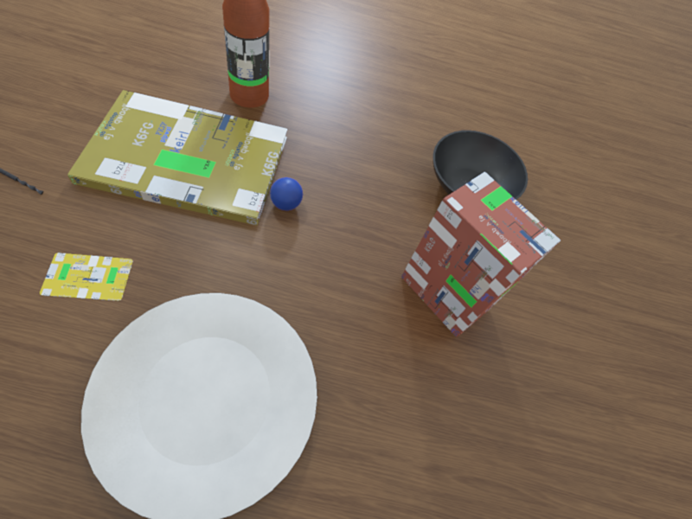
### Checking: how far is the book seen at (182, 157) from my camera right now?
approximately 60.2 cm

### What's the camera's distance to the ball seen at (286, 194)?
approximately 57.1 cm

### What's farther from the viewpoint: the point at (521, 153) or the point at (543, 432)?
the point at (521, 153)

### Estimate the distance between the camera and the box seen at (475, 252).
approximately 44.3 cm

### how far is it the point at (521, 153) to the book seen at (182, 157)
approximately 51.8 cm

### What's the z-distance of the point at (148, 471) from the camera?
approximately 42.1 cm

### Depth order question: does the point at (129, 478) come after the point at (79, 284) going away from the camera?
no

### Distance of the point at (278, 34) from the lens?
approximately 79.2 cm

